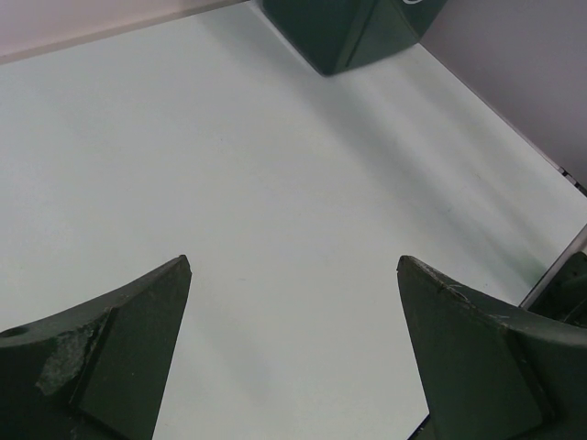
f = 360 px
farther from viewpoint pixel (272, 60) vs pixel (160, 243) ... pixel (272, 60)
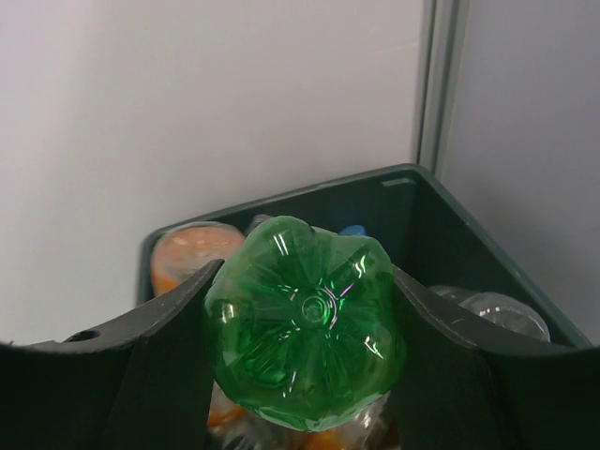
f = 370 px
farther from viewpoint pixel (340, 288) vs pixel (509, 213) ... pixel (509, 213)
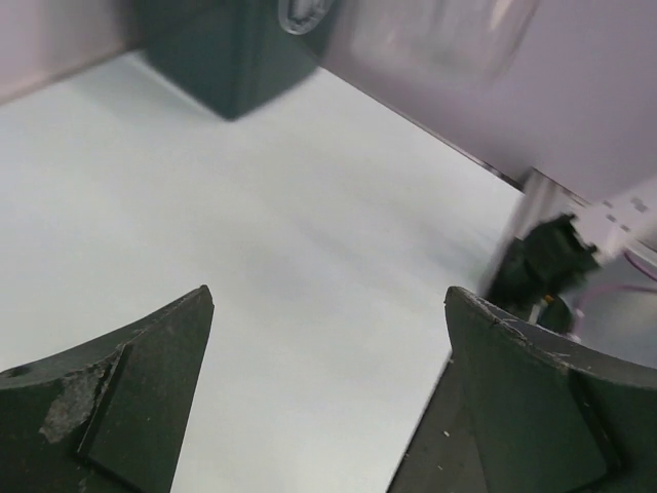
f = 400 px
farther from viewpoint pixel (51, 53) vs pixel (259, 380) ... pixel (51, 53)
